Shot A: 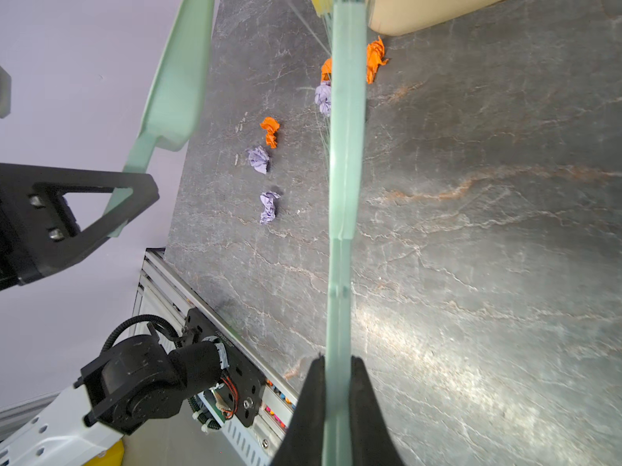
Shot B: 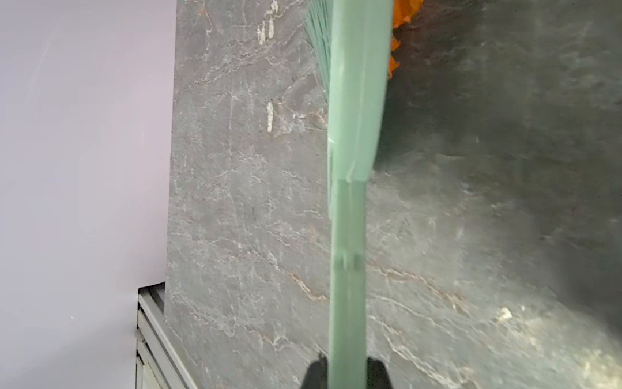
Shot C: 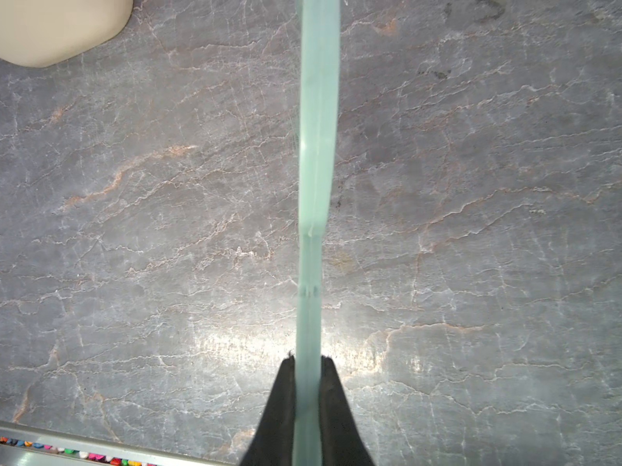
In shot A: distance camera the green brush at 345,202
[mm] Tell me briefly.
Maybe 83 mm.
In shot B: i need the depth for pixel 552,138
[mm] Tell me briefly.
Looks like 111 mm.
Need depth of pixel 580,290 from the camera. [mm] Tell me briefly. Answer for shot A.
I'd say 168 mm.
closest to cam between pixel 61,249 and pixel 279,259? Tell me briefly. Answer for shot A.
Pixel 61,249 is in front.
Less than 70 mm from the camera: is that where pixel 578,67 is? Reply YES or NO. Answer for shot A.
NO
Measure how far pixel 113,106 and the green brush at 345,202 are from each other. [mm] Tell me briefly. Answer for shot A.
Approximately 588 mm.
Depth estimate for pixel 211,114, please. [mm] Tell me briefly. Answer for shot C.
270 mm from the camera.
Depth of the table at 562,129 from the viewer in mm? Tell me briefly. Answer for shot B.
Close to 109 mm.
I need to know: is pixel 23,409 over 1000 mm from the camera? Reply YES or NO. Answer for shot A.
NO
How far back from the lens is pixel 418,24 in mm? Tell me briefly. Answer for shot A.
239 mm, roughly.
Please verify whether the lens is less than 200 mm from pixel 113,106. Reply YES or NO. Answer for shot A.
NO
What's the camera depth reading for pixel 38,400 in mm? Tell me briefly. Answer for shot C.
300 mm from the camera.
